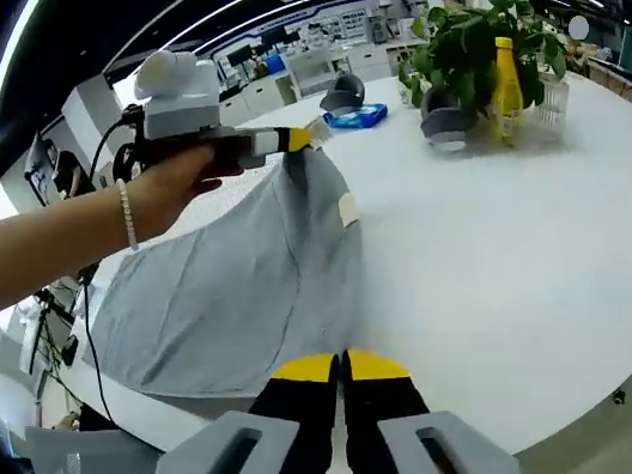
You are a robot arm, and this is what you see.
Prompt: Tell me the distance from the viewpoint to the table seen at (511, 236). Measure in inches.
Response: 9.6

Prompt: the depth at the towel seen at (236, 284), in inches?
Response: 13.3

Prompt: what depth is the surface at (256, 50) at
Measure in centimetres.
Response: 461.0

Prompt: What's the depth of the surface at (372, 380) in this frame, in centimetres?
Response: 8.2

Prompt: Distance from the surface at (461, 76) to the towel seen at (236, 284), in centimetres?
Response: 50.8

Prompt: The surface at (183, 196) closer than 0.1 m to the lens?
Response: No.

